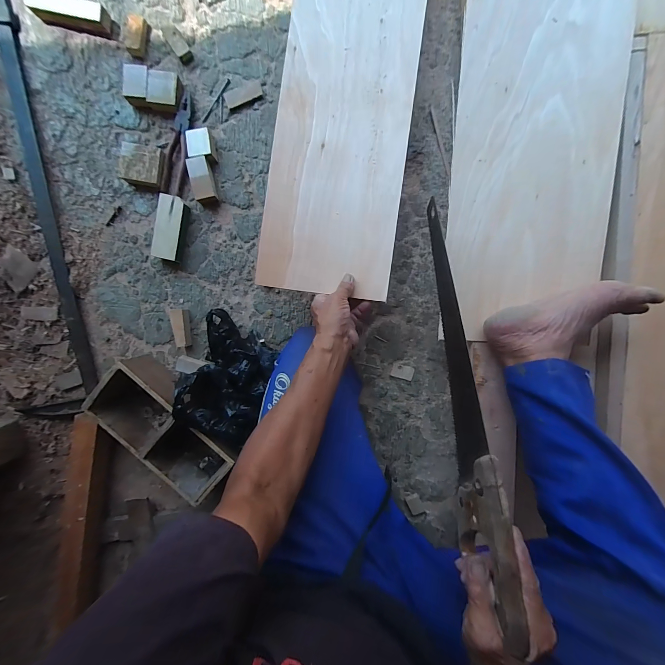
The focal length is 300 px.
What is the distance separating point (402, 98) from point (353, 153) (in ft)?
0.39

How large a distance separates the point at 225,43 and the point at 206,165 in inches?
9.86

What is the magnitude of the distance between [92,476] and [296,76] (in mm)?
882

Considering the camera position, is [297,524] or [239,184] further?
[239,184]

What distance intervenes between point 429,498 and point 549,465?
315 millimetres

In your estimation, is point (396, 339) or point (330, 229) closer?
point (330, 229)

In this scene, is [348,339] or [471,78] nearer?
[348,339]

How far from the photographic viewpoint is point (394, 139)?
1.682 feet

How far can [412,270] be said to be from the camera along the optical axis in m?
0.64

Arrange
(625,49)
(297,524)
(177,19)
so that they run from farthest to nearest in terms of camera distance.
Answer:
(177,19) → (625,49) → (297,524)

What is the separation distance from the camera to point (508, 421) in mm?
550

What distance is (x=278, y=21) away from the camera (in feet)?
2.01

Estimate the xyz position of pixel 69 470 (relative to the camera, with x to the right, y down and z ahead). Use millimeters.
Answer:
(-600, 315, 671)

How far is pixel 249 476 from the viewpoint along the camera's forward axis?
33.3cm

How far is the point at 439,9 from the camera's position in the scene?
23.36 inches

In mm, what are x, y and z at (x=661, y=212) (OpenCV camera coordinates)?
(525, -190, 507)

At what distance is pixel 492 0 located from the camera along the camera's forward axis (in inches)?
19.21

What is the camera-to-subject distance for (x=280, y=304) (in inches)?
26.05

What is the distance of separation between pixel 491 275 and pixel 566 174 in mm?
191

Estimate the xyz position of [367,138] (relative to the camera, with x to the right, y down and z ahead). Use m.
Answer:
(0.056, -0.321, 0.515)

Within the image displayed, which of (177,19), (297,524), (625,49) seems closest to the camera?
(297,524)

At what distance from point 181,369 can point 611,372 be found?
0.83 metres

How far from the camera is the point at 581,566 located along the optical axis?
0.39m
